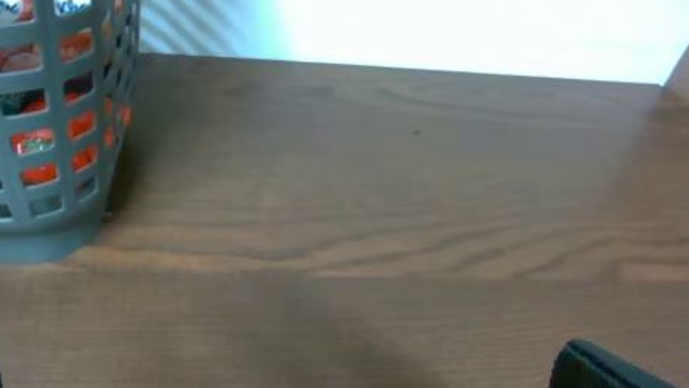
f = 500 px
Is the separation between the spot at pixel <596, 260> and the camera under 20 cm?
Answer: no
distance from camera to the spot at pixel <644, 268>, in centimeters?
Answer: 39.4 cm
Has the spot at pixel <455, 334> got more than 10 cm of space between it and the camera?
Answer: yes
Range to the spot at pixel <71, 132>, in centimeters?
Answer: 25.3 cm
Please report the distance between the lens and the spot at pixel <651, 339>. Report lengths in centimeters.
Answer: 33.8 cm
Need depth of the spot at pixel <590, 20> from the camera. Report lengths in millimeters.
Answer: 633 mm
